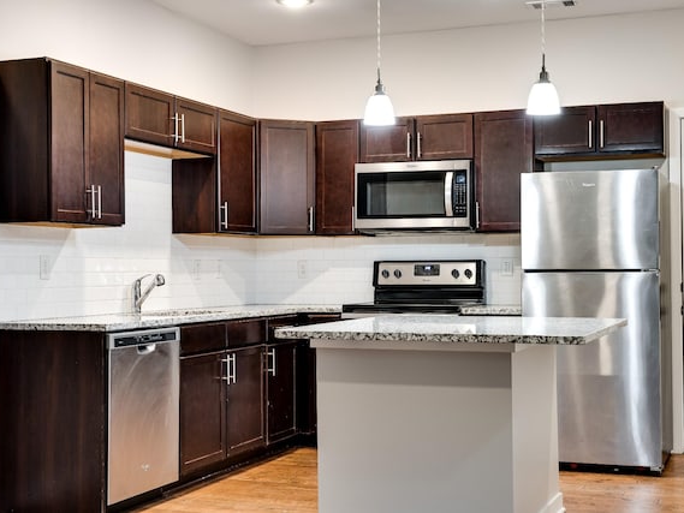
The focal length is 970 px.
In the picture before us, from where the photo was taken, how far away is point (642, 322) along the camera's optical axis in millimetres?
5354

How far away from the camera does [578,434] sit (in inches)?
214

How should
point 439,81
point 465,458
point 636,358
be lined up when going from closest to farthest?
point 465,458 < point 636,358 < point 439,81

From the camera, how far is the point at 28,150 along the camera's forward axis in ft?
14.6

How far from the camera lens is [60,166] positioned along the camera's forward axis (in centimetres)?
444

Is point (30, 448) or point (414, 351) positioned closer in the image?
point (414, 351)

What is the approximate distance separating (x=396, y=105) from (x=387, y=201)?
75cm

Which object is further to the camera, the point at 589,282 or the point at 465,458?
the point at 589,282

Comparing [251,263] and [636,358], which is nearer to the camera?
[636,358]

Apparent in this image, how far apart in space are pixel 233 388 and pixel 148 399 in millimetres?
854

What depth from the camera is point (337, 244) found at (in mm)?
6688

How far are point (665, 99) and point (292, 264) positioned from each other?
2.69 meters

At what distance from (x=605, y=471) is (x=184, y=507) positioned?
2.36 metres

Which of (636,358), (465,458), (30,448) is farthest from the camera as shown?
(636,358)

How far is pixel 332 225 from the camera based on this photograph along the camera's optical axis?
633 cm

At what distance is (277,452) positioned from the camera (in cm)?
595

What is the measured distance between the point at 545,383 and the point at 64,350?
2.11 metres

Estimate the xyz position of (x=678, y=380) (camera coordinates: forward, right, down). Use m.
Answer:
(5.83, 2.03, 0.75)

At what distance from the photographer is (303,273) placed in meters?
6.77

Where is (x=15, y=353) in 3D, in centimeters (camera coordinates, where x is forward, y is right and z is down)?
(443, -149, 44)

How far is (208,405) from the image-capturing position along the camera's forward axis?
5111 mm

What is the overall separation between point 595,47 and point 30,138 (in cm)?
347

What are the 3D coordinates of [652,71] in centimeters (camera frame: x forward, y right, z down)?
(590, 189, -113)
